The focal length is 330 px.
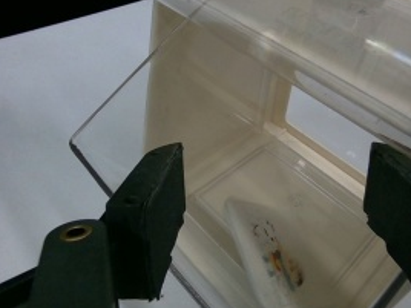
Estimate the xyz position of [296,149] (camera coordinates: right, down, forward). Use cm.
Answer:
(6.9, -0.3, 24.5)

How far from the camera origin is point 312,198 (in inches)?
8.52

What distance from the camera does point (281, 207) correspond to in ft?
0.696

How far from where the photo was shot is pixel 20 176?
23.7cm

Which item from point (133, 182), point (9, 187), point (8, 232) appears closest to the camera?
point (133, 182)

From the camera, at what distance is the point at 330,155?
0.236 meters

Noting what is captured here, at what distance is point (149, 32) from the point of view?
0.374 meters

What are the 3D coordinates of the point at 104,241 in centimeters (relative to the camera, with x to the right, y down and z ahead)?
(-1.9, 1.6, 6.6)

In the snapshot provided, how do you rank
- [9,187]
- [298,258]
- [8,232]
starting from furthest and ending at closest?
[9,187]
[8,232]
[298,258]

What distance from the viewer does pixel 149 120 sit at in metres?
0.176

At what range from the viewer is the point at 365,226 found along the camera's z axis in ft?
0.658

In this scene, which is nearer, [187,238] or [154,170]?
[154,170]

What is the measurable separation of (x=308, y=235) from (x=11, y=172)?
0.200 m

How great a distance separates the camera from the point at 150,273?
0.072 m

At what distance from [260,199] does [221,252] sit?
0.044 m

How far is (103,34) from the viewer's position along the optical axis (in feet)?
1.215

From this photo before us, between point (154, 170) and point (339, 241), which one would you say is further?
point (339, 241)

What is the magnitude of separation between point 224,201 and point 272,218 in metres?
0.032

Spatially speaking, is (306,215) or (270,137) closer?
(306,215)

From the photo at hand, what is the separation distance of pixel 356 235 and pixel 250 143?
97 mm

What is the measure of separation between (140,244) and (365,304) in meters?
0.153

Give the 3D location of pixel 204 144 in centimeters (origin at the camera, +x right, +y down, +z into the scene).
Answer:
(0.0, -0.6, 22.5)

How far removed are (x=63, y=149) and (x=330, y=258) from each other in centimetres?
19.7
